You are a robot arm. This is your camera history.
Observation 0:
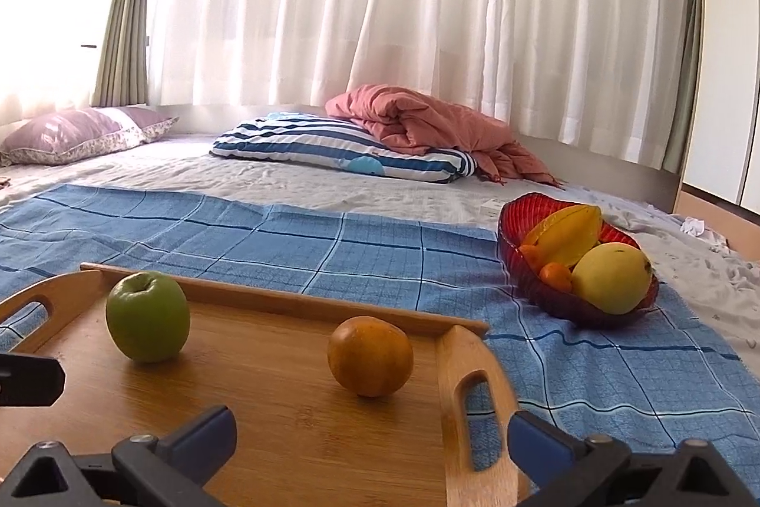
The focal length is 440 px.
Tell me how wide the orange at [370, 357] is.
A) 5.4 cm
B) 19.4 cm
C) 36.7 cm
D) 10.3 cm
A)
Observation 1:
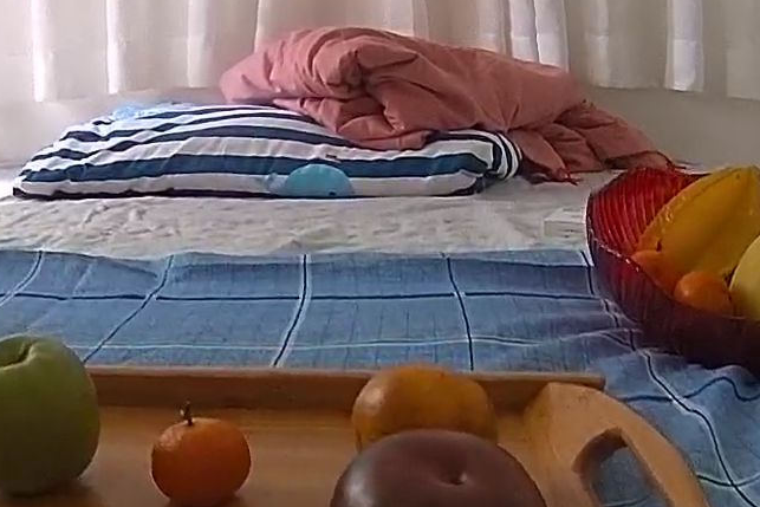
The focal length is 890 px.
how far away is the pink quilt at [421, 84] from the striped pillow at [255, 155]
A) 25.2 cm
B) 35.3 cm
A)
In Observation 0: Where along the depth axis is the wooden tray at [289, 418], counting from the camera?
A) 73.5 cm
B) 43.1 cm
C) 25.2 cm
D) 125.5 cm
C)
